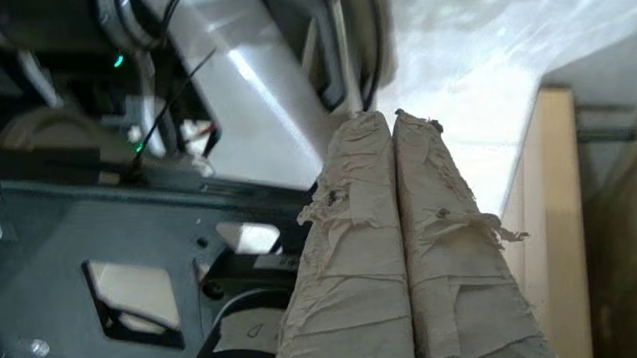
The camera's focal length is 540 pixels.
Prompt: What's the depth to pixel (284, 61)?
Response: About 549mm.

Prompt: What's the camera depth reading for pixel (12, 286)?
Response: About 374mm.

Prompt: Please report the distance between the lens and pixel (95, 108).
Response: Roughly 664mm from the viewpoint.

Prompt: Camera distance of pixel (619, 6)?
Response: It's 708mm away.

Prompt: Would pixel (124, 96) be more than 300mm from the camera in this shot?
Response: yes

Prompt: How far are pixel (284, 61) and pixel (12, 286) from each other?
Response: Best guess: 312mm.

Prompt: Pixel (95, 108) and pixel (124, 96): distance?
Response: Roughly 51mm.

